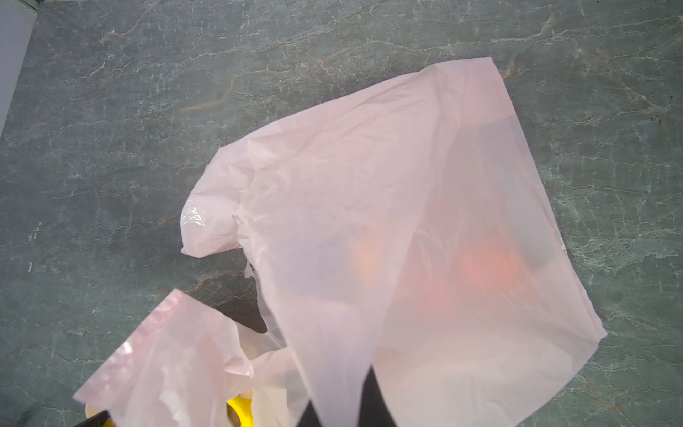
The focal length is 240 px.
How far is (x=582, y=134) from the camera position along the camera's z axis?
276 millimetres

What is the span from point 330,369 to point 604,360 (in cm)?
29.8

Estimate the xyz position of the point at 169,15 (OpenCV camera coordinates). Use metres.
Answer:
(-0.299, -0.311, 0.412)

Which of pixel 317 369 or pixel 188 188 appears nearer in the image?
pixel 317 369

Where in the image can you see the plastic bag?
[407, 222]

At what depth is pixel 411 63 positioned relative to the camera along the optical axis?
0.322 meters

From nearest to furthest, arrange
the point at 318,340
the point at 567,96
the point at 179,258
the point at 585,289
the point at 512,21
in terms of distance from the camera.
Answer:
the point at 318,340 → the point at 585,289 → the point at 567,96 → the point at 512,21 → the point at 179,258

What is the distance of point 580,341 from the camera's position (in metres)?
0.252

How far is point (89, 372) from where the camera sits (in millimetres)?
362

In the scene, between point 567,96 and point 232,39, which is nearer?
point 567,96

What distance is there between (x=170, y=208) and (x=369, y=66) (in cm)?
35.6

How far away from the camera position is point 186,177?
14.54 inches

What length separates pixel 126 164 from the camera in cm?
39.4

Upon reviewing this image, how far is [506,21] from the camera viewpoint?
1.005ft

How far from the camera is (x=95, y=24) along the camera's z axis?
1.452 ft

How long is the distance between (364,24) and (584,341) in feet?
1.465

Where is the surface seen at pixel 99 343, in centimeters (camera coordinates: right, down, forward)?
(-37.2, 19.2, 36.6)

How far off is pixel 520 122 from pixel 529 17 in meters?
0.130
